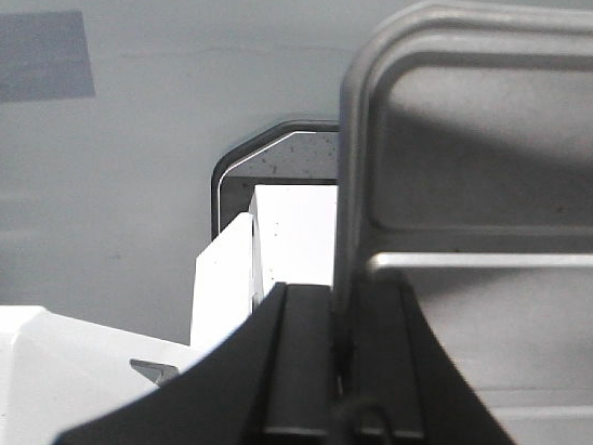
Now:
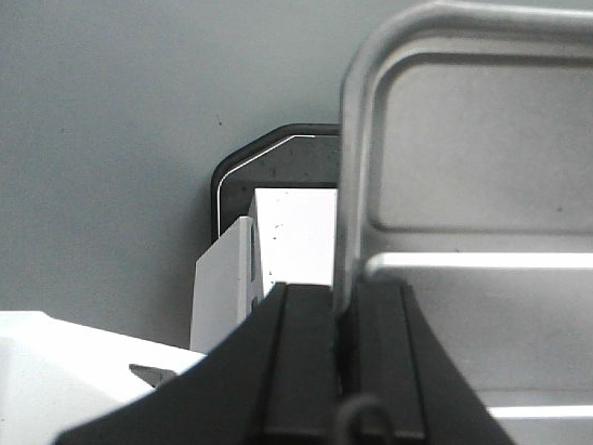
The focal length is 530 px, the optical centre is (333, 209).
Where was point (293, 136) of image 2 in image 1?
[294, 133]
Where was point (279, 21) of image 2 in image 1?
[279, 17]
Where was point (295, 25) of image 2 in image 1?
[295, 22]
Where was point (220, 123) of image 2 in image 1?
[220, 118]
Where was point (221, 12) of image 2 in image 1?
[221, 9]
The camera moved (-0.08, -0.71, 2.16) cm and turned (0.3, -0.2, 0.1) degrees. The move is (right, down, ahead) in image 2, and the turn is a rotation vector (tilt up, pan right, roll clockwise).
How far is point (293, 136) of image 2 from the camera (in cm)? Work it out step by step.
Same point in image 1: (294, 133)
Lens distortion: small
Corrected for the turn = (294, 133) rotated by (-0.3, 0.2, -0.1) degrees = (296, 136)
Parallax in x = 296 − 293 = 3 px, too small to triangulate
Depth by eye ≈ 93.5 cm
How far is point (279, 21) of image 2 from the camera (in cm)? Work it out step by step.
Same point in image 1: (279, 17)
Lens distortion: small
Corrected for the turn = (279, 17) rotated by (-0.3, 0.2, -0.1) degrees = (281, 20)
Parallax in x = 281 − 279 = 2 px, too small to triangulate
Depth by eye ≈ 90.3 cm
